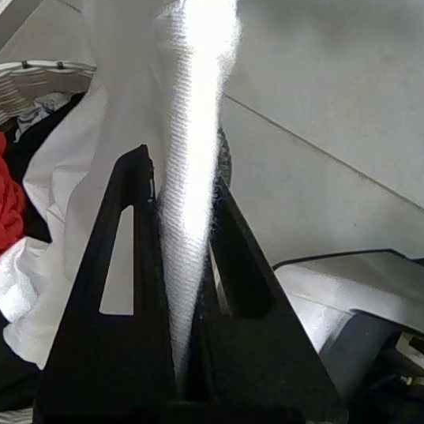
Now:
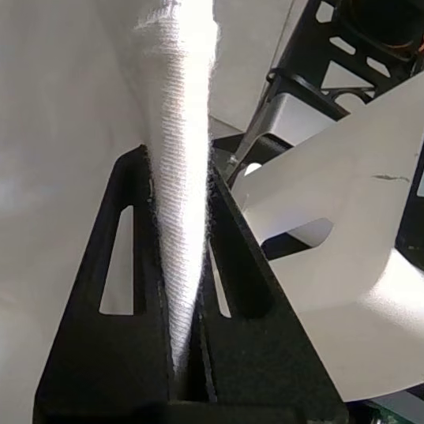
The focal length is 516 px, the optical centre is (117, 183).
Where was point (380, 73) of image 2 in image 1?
out of view
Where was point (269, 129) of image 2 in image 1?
out of view
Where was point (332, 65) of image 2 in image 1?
out of view
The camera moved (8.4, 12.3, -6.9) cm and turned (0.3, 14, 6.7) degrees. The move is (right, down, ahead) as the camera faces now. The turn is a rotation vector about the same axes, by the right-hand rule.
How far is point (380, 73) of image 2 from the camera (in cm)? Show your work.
In image 1: out of view, so can't triangulate
Depth ≈ 56.0 cm
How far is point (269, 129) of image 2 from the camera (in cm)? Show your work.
In image 1: out of view, so can't triangulate
Depth ≈ 49.2 cm
